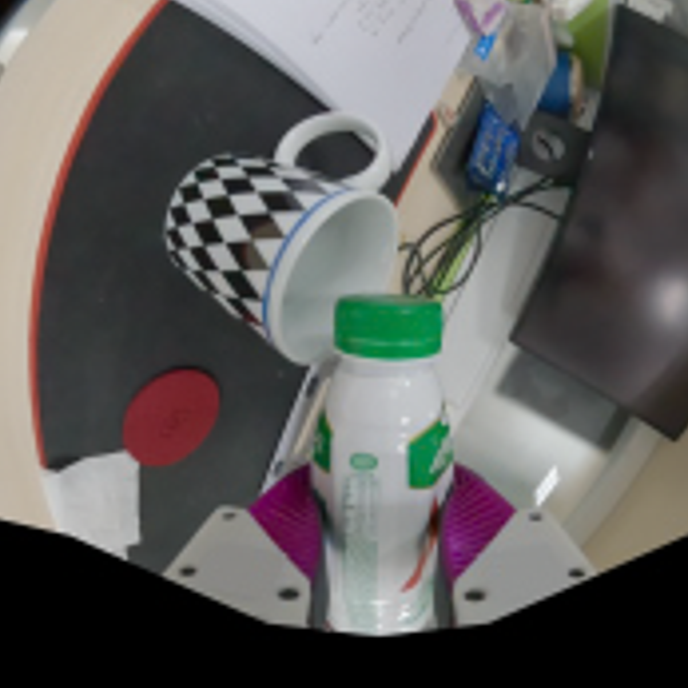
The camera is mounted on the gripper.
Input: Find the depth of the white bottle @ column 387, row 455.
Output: 3.9 in
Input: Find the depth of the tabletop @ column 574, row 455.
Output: 17.4 in
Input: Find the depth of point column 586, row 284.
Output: 13.9 in
